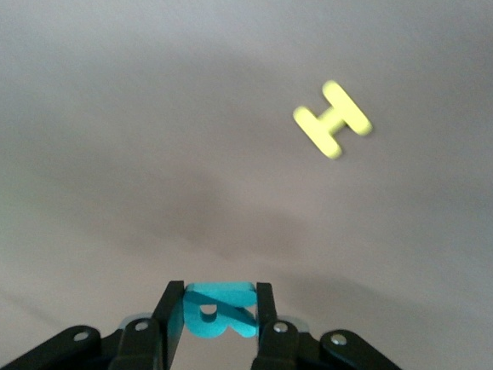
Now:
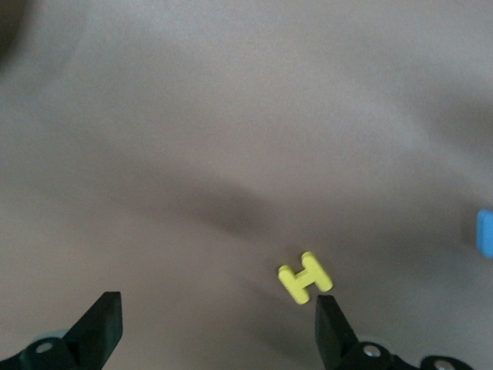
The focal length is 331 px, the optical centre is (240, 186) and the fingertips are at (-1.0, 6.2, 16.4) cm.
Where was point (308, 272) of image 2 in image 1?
[334, 109]
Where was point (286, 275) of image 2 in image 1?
[306, 117]
